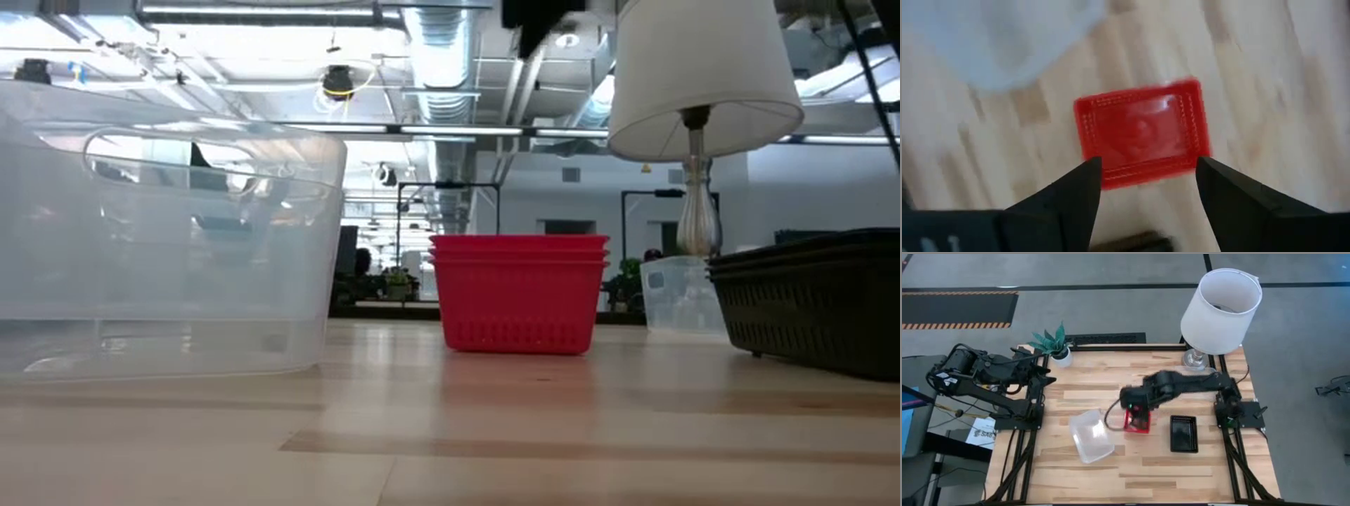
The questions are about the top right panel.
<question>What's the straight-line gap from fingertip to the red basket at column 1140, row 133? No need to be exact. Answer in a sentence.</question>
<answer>The distance separating the red basket at column 1140, row 133 from the fingertips is 23 cm.</answer>
